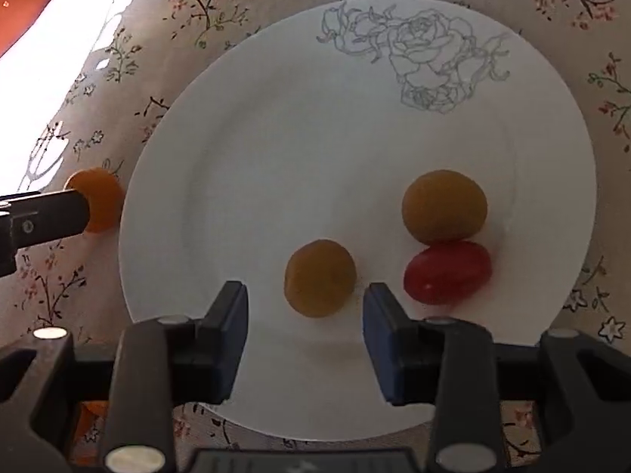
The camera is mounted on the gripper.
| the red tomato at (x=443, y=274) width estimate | 2.1 centimetres |
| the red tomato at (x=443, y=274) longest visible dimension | 3.1 centimetres |
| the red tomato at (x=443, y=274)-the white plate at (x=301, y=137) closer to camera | The red tomato |
